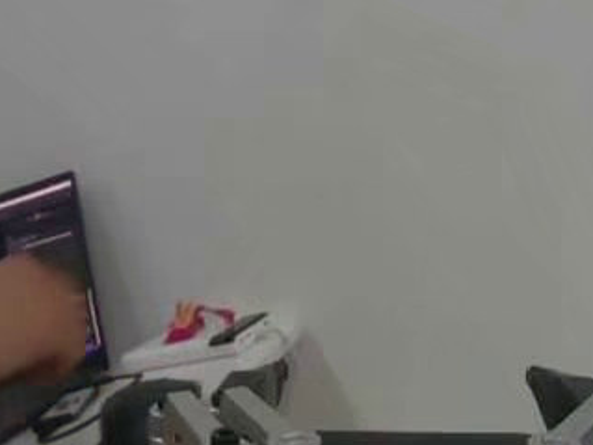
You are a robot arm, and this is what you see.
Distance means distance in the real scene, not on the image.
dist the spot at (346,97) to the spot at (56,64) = 37.5 centimetres
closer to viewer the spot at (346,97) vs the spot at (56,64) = the spot at (346,97)
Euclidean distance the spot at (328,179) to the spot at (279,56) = 14.8 centimetres
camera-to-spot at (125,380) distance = 68.3 centimetres
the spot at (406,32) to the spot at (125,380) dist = 47.7 centimetres
